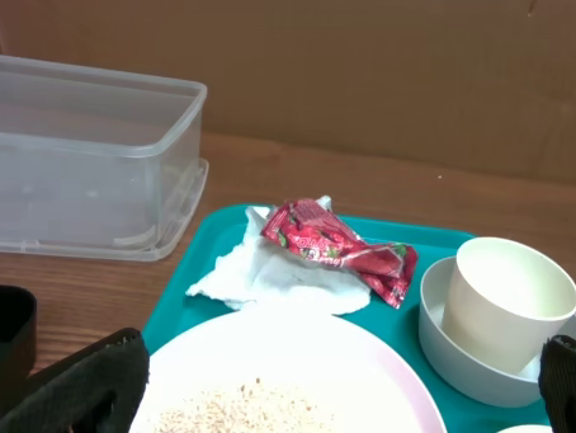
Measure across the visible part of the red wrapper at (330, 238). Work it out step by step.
Actual span: about 13.5 cm
Edge pixels: (276, 209), (411, 281)
Span in pixels = sqrt((411 - 276)^2 + (281 - 209)^2) = 153 px
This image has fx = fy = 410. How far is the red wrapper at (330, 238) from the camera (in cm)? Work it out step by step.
Depth = focal length * actual span / span in pixels = 410 * 13.5 / 153 = 36.2 cm
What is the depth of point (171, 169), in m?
0.344
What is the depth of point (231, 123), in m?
0.593
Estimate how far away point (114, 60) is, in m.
0.548
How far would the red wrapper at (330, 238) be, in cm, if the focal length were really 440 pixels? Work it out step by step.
Depth = focal length * actual span / span in pixels = 440 * 13.5 / 153 = 38.8 cm
